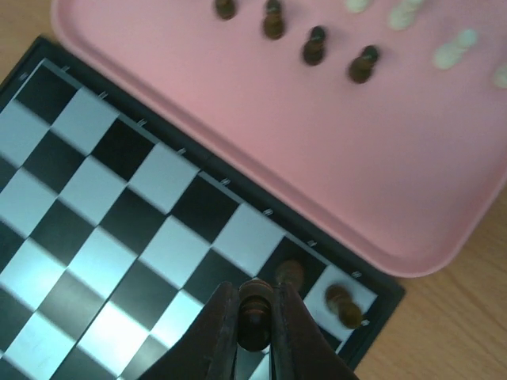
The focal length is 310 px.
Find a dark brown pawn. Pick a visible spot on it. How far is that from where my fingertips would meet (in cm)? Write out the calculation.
Where the fingertips would meet: at (257, 299), depth ~ 9.5 cm
Dark brown pawn: at (341, 304), depth ~ 15.6 cm
Forward = object depth - fingertip depth = 15.6 - 9.5 = 6.1 cm
Right of the fingertips ~ 4.3 cm
Down from the fingertips ~ 2.4 cm
Distance = sqrt(forward**2 + right**2 + down**2) = sqrt(6.1**2 + 4.3**2 + 2.4**2) = 7.8 cm
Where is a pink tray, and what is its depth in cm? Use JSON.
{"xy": [391, 161], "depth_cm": 19.9}
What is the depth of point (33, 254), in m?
0.190
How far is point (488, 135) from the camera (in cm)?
19.8
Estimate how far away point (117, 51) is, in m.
0.212
